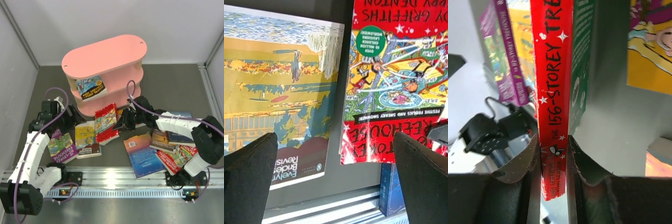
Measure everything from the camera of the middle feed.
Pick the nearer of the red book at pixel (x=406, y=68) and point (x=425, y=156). point (x=425, y=156)
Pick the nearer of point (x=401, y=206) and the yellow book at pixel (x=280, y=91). the yellow book at pixel (x=280, y=91)
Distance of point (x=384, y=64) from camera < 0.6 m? yes
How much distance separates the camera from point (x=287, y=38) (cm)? 22.2 cm
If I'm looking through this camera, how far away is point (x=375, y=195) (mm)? 452 mm
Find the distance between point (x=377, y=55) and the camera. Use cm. 24.2 cm
